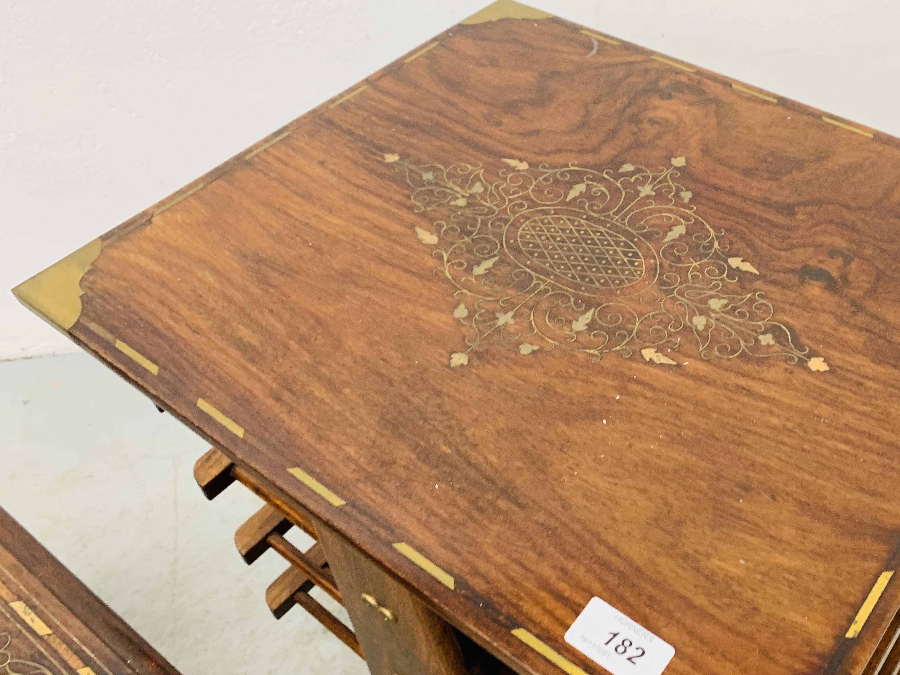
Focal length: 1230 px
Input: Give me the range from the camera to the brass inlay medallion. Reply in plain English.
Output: 715 millimeters or so.
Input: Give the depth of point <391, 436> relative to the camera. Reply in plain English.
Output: Around 636 millimeters.
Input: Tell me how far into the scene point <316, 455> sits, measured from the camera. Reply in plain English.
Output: The depth is 629 millimeters.
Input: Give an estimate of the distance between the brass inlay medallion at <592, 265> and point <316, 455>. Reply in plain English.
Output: I'd say 197 millimeters.
